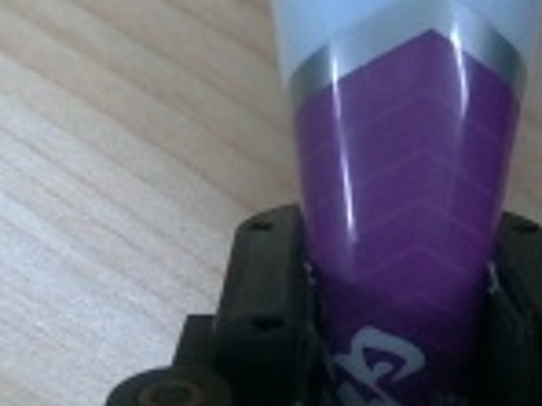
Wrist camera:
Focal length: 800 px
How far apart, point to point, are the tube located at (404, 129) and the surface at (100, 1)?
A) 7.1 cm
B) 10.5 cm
A
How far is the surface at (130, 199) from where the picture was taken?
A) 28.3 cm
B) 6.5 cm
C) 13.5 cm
C
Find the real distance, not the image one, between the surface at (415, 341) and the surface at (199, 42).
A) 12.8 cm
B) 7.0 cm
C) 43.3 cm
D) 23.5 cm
B
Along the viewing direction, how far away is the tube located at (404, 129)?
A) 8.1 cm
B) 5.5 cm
A
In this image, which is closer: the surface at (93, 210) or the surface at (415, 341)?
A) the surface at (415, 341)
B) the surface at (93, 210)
A
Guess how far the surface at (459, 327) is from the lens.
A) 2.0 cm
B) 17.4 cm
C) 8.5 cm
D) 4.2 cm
C
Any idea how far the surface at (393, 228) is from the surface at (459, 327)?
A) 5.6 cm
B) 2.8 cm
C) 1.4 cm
C
